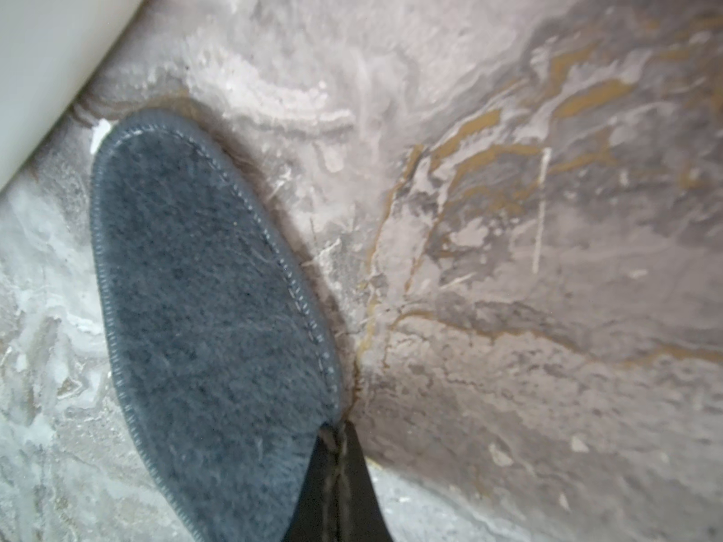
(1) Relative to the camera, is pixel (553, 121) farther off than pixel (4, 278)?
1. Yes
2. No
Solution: 2
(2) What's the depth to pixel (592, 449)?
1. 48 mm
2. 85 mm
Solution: 2
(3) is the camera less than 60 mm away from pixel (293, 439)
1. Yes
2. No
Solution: 2
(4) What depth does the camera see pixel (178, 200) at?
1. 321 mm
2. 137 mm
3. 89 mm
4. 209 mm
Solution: 3
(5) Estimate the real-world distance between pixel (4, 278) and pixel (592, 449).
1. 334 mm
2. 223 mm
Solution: 2
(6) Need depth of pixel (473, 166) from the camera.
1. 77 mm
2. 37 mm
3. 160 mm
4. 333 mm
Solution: 1
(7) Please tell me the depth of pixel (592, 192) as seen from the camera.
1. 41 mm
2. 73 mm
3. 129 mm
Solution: 2
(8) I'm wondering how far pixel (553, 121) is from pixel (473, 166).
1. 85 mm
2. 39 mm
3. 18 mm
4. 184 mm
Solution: 3
